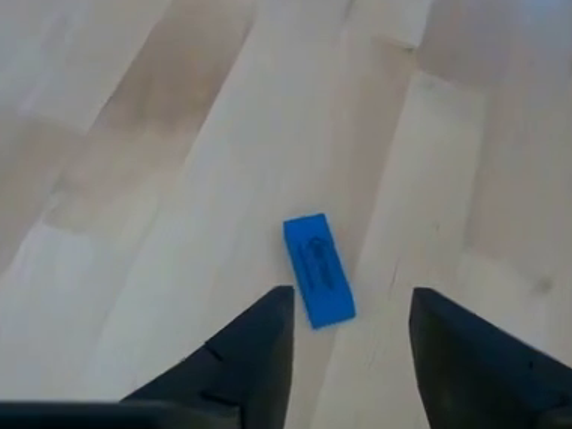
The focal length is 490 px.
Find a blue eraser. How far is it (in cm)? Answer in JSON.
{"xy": [318, 270], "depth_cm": 21.7}
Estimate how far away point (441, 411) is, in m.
0.087
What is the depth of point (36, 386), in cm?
18.6
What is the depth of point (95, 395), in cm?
18.8
